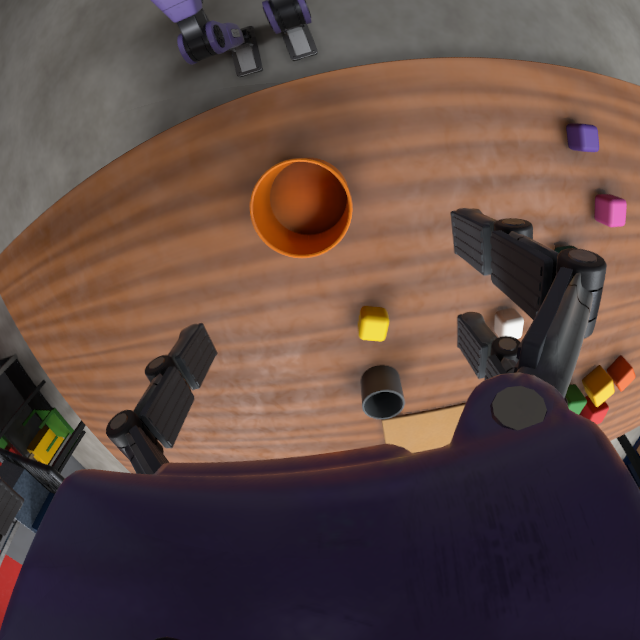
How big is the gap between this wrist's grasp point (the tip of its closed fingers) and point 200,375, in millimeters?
69

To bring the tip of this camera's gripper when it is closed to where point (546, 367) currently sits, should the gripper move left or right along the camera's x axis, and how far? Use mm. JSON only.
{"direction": "right", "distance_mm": 35}

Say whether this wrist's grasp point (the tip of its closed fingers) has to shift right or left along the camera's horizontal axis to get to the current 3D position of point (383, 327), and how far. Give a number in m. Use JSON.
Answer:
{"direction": "right", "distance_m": 0.082}

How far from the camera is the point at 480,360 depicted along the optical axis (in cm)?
12.4

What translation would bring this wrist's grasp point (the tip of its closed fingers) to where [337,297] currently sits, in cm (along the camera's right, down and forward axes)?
(2.1, -2.8, 28.6)

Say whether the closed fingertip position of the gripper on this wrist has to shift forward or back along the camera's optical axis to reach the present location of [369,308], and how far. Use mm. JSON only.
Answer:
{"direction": "forward", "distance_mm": 276}

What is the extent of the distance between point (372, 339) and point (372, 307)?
0.045 metres

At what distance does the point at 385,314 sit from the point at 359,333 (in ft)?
0.147

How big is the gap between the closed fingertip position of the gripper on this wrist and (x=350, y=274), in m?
0.275

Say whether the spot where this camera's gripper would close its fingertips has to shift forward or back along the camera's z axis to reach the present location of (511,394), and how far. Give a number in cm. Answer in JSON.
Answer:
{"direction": "back", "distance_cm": 11.4}

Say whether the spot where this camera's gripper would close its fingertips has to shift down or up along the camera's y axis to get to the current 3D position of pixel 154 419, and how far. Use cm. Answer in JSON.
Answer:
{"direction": "down", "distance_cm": 4.1}

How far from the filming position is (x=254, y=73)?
0.839 meters

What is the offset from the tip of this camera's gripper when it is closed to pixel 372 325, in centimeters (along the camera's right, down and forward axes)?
(6.7, 1.1, 25.9)

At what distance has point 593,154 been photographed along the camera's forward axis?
0.274 metres

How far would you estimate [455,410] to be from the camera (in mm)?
532

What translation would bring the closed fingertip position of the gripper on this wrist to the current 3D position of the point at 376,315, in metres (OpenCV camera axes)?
(0.073, -0.002, 0.260)

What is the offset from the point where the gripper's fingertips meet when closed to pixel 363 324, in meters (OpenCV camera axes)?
(0.055, 0.010, 0.261)

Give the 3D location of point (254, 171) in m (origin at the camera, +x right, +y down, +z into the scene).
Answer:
(-0.083, -0.187, 0.346)

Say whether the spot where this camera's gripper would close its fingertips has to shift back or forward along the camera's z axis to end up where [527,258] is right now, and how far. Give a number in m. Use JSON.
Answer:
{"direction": "back", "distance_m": 0.077}

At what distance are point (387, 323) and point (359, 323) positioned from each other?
0.040 metres
